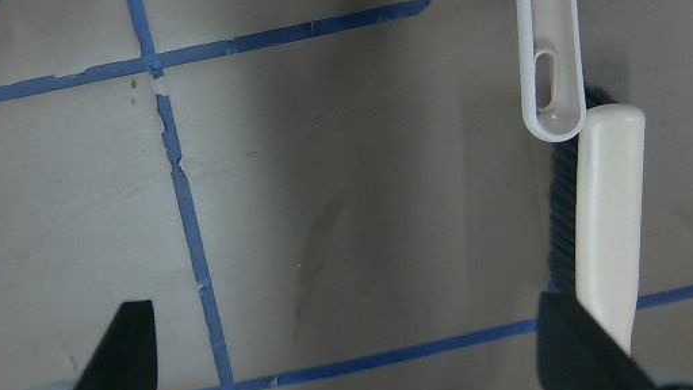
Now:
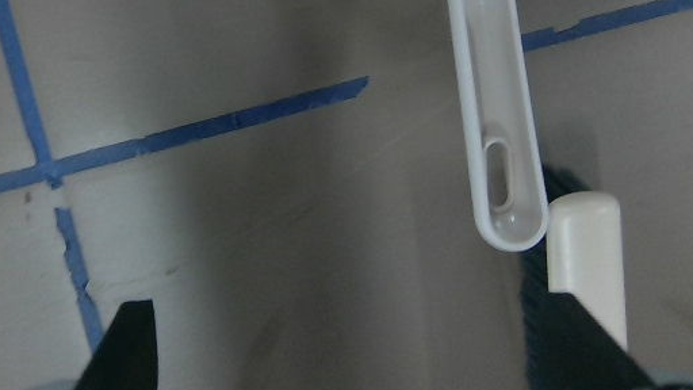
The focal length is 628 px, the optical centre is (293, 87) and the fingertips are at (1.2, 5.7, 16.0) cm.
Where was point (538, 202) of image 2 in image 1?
[577, 104]
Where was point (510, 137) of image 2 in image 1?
[558, 50]
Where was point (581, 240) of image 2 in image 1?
[609, 143]
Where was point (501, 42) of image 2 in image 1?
out of view
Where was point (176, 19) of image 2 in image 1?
out of view
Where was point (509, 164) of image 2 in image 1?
[554, 73]
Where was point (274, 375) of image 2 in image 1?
[333, 247]
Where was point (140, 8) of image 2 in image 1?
out of view
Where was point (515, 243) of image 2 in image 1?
[554, 135]
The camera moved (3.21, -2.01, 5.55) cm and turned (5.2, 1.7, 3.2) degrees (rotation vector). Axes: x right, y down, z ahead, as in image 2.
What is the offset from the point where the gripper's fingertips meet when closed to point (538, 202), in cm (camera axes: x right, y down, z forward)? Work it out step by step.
In image 1: (577, 104)
Lens distortion: small
With the camera's turn undone = (577, 104) rotated by (-5.2, -1.7, -3.2) degrees = (558, 145)
Disparity in y = 145 - 202 = -57 px
Pixels from centre = 145 - 87 = 58 px
Depth = (focal length * move down - pixels from centre * move ahead) / disparity = (628 * (-2.01) - 58 * 5.55) / (-57) = (-1262.28 - 321.9) / (-57) = -1584.18 / (-57) = 27.8 cm
Right of the camera = (x - centre x) * depth / focal length = (538 - 293) * 27.8 / 628 = 10.8 cm
Down from the camera = (y - centre y) * depth / focal length = (202 - 87) * 27.8 / 628 = 5.1 cm
Offset = (right, down, depth) - fingertips = (10.8, 5.1, 27.8) - (1.2, 5.7, 16.0) = (9.6, -0.6, 11.8) cm
Between the fingers? no
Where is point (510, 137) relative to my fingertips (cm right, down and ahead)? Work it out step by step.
In image 1: (558, 50)
Lens distortion: small
With the camera's turn undone = (558, 50) rotated by (-5.2, -1.7, -3.2) degrees = (535, 93)
Disparity in y = 93 - 137 = -44 px
Pixels from centre = 93 - 87 = 6 px
Depth = (focal length * move down - pixels from centre * move ahead) / disparity = (628 * (-2.01) - 6 * 5.55) / (-44) = (-1262.28 - 33.3) / (-44) = -1295.58 / (-44) = 29.4 cm
Right of the camera = (x - centre x) * depth / focal length = (510 - 293) * 29.4 / 628 = 10.2 cm
Down from the camera = (y - centre y) * depth / focal length = (137 - 87) * 29.4 / 628 = 2.3 cm
Offset = (right, down, depth) - fingertips = (10.2, 2.3, 29.4) - (1.2, 5.7, 16.0) = (9.0, -3.4, 13.4) cm
Between the fingers? no
